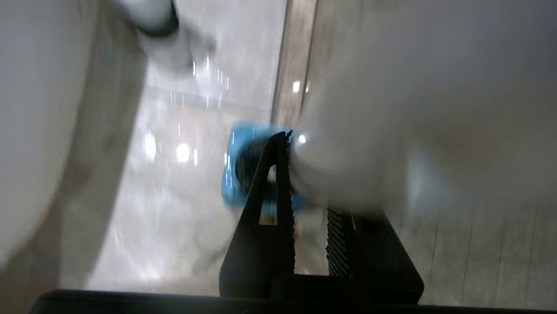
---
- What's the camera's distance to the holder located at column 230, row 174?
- 329 millimeters
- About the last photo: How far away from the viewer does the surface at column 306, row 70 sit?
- 472 millimeters
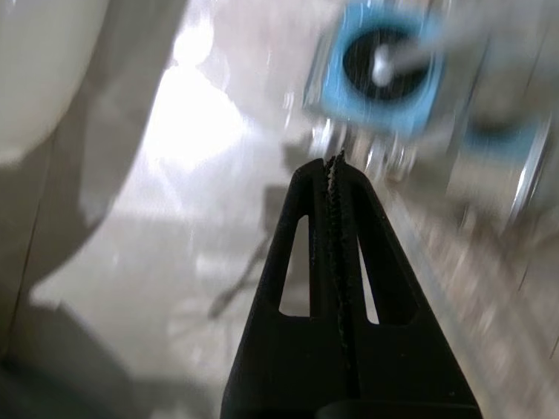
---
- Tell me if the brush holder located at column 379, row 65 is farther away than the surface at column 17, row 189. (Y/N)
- N
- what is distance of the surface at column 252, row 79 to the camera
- 576 millimeters
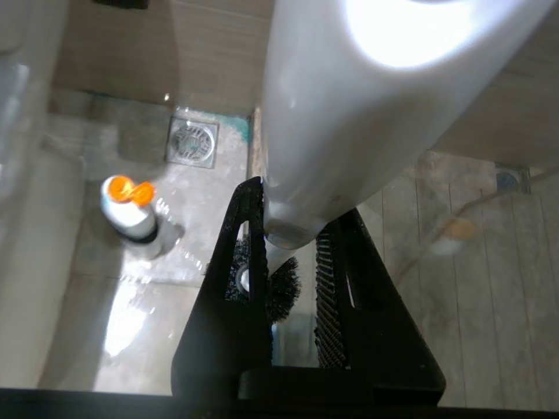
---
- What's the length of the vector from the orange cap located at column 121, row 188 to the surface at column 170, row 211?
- 272 millimeters
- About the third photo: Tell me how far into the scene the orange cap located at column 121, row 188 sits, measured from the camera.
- 450 millimeters
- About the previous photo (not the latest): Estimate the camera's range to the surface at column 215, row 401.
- 630 millimeters
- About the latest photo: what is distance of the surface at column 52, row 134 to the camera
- 709 millimeters
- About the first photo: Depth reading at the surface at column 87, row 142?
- 451 millimeters
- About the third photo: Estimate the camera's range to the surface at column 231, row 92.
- 722 millimeters
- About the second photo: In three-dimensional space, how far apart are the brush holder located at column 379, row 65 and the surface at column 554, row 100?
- 302 millimeters
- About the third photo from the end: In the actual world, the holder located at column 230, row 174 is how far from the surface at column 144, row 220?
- 232 millimeters
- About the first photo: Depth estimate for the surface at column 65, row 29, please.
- 388 millimeters
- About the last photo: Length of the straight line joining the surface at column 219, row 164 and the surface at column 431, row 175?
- 477 millimeters
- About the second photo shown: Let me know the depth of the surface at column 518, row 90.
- 578 millimeters
